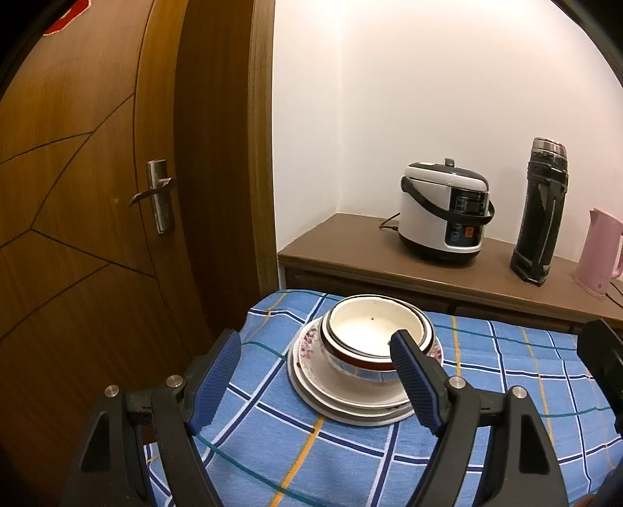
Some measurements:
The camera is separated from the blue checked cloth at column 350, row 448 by 7.4 in.
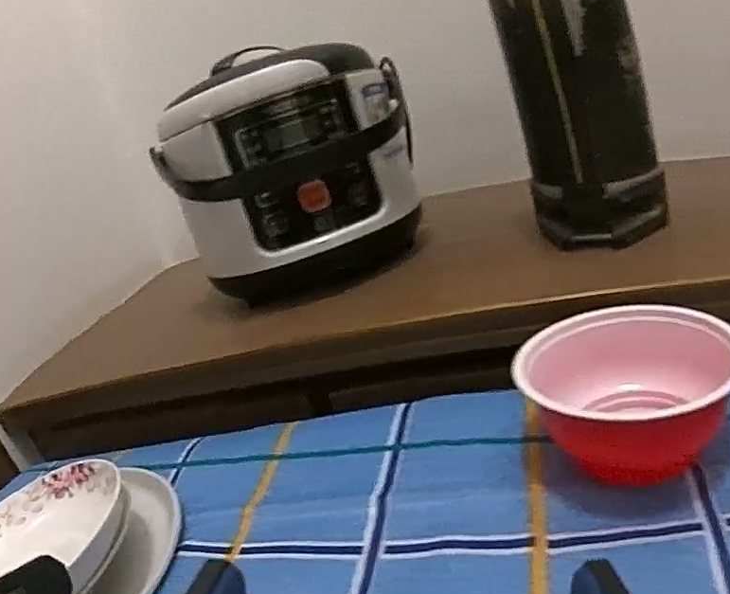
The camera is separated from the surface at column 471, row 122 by 27.7 in.
